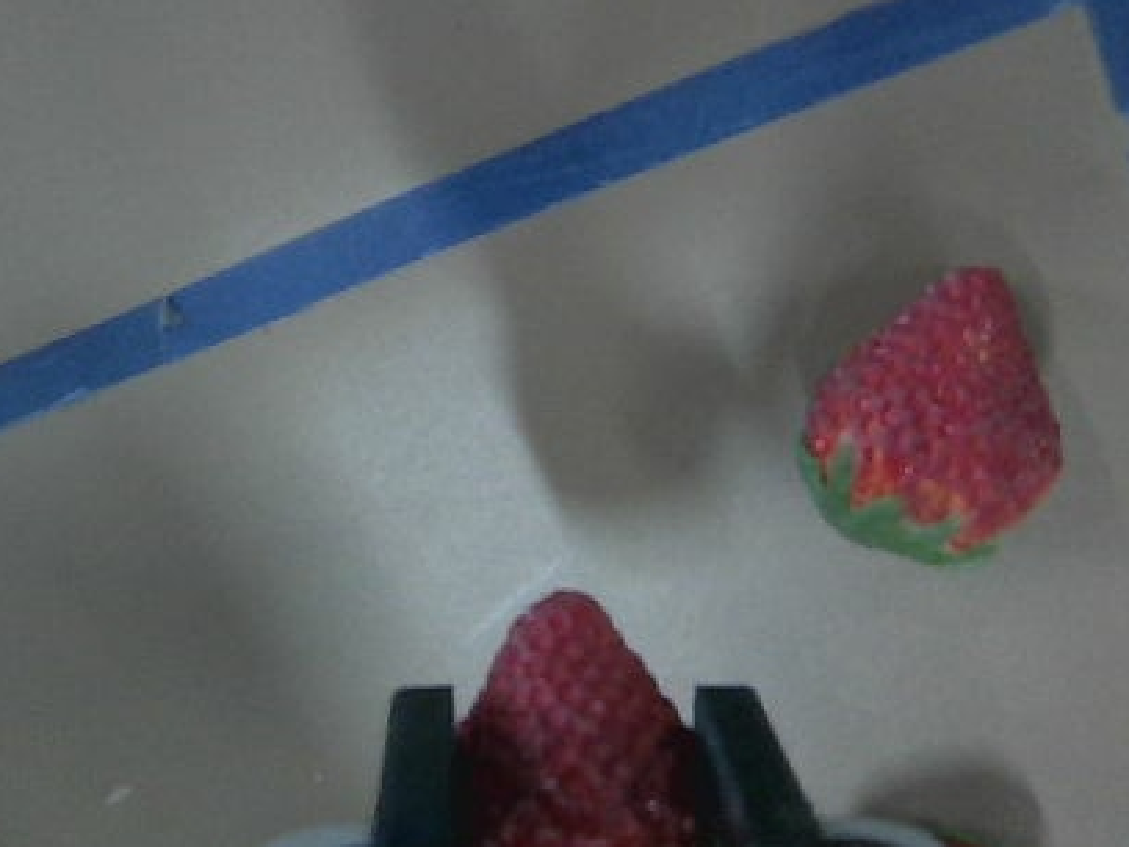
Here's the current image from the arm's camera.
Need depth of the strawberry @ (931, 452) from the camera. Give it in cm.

15.7 cm

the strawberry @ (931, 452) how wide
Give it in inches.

1.3 in

